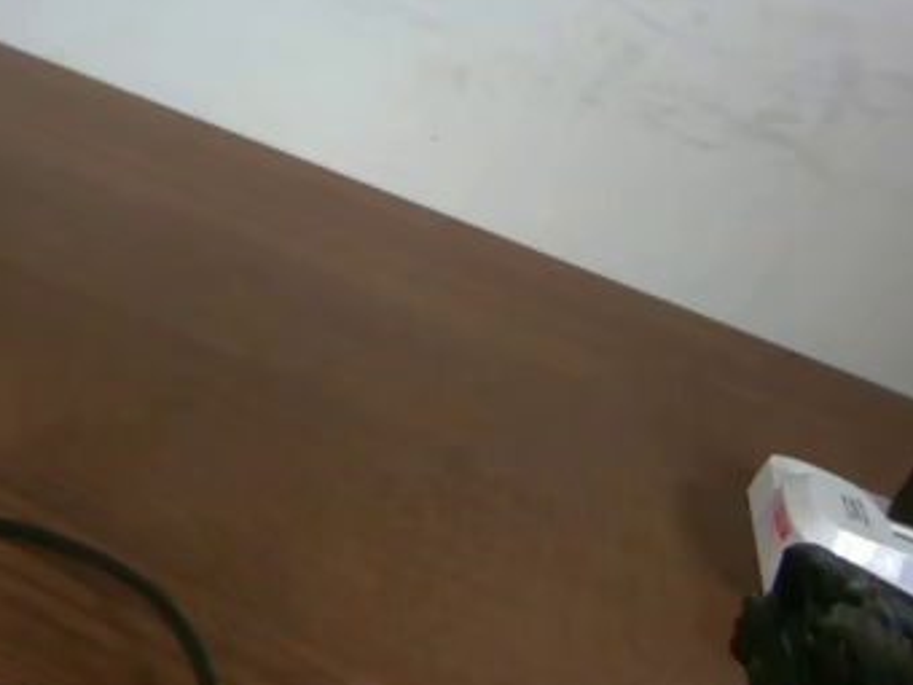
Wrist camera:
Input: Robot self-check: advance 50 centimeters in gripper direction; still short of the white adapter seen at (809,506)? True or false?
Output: False.
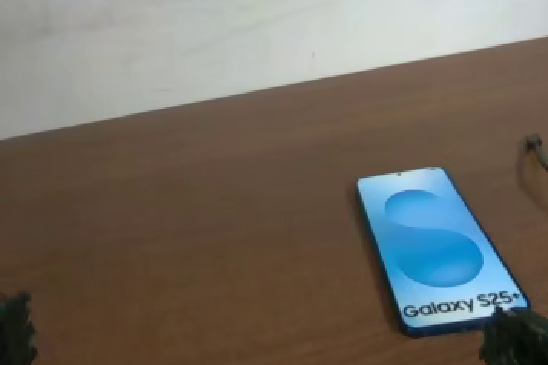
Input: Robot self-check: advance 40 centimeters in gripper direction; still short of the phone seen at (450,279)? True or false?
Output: False.
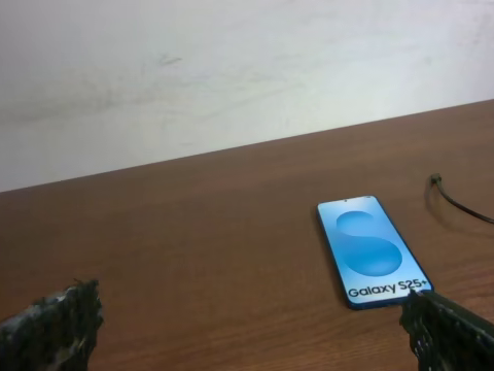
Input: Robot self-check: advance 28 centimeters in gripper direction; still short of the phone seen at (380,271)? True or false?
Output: False.
